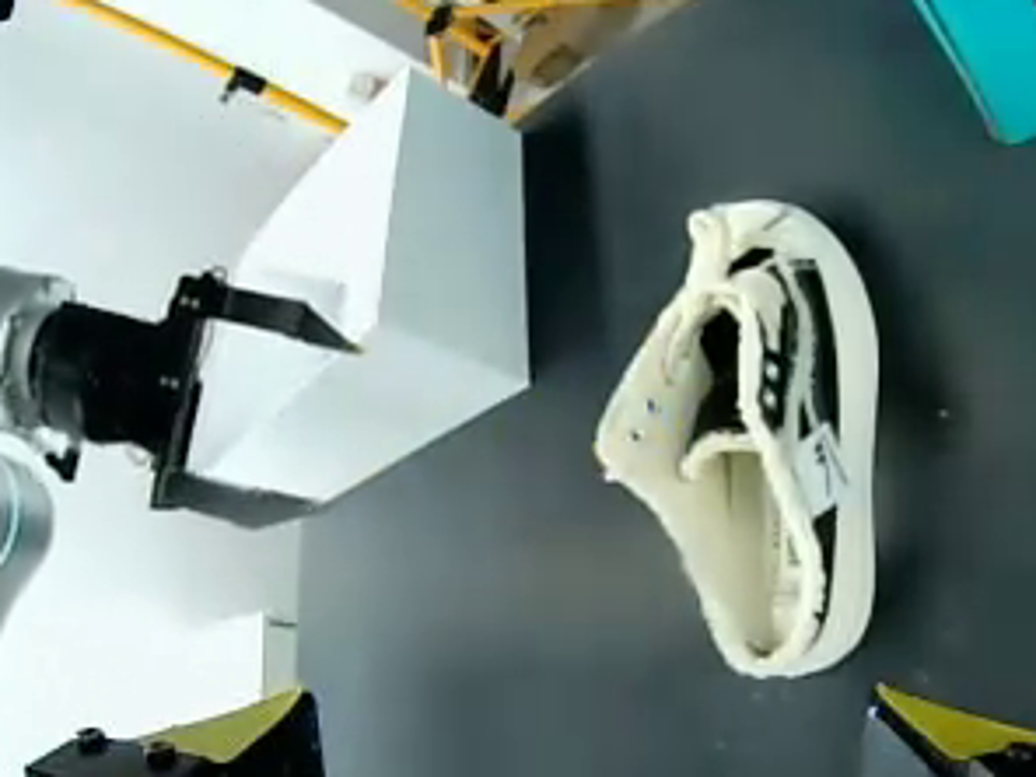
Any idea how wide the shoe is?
Approximately 13.7 cm.
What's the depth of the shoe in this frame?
Approximately 31.1 cm.
